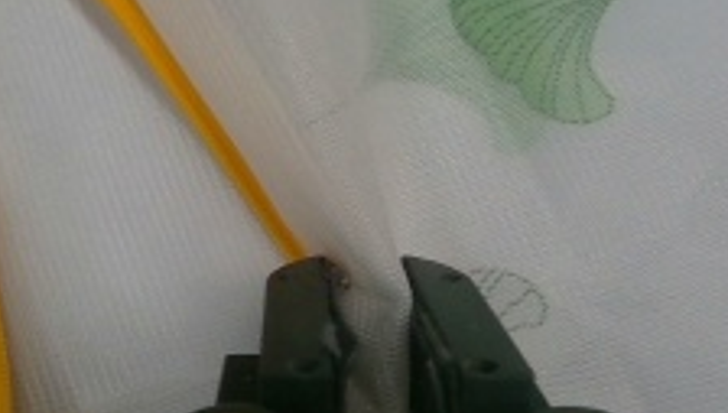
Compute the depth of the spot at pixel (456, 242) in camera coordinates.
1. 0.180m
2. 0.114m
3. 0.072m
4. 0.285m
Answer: 2
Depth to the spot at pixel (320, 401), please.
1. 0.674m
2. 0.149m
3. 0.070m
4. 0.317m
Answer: 3
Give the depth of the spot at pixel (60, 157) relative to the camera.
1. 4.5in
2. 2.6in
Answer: 1
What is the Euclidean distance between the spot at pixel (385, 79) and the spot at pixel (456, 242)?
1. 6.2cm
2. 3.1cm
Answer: 2
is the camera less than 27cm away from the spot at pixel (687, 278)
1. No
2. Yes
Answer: 2
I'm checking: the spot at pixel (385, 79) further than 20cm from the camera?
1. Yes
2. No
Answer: 2
